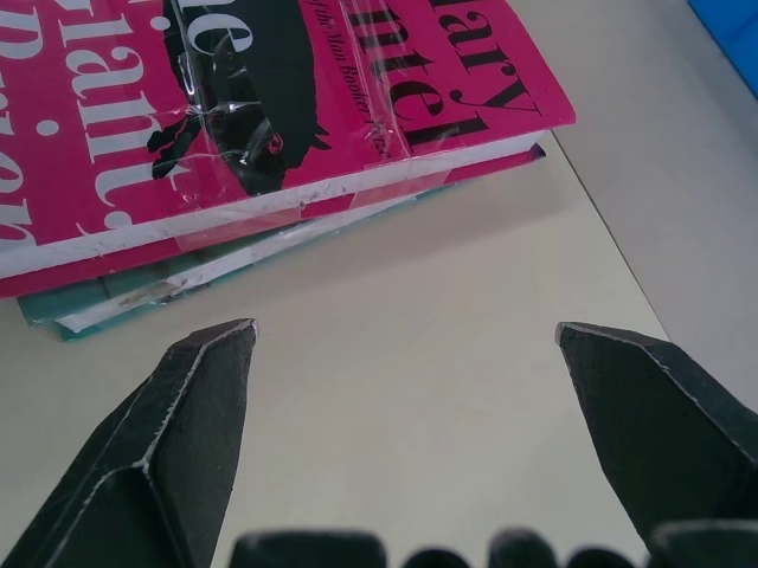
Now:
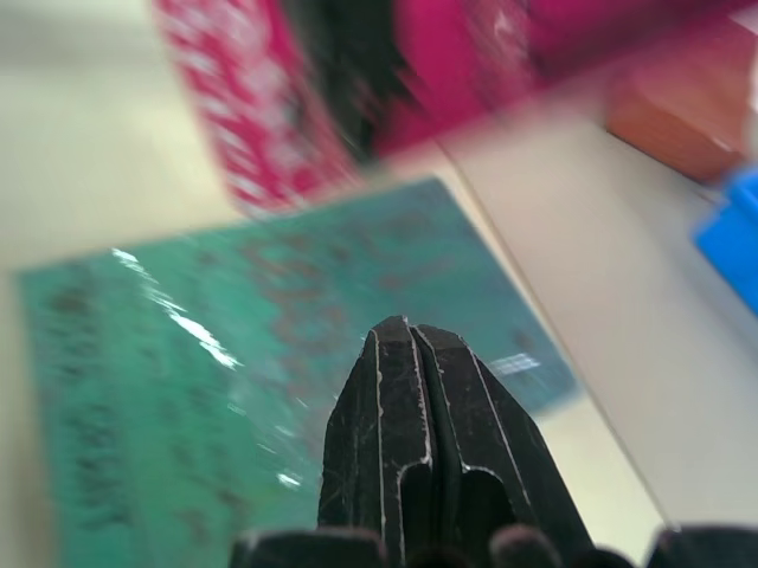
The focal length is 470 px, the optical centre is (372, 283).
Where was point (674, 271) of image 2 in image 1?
[667, 28]
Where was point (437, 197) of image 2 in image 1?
out of view
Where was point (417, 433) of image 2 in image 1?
on the gripper
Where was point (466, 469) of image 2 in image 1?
on the gripper
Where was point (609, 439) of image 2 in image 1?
[583, 187]
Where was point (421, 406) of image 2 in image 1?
on the gripper
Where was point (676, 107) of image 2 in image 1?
out of view
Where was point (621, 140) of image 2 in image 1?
out of view
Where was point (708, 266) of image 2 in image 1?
[706, 24]
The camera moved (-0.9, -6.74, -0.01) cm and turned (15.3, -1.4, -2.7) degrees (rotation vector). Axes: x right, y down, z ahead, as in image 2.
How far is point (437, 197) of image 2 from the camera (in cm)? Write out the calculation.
Match in image 1: out of view, so can't triangulate
Estimated depth ~ 30.1 cm
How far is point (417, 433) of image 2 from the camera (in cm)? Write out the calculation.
Match in image 1: it moves with the camera, so can't triangulate
Estimated depth ~ 6.2 cm
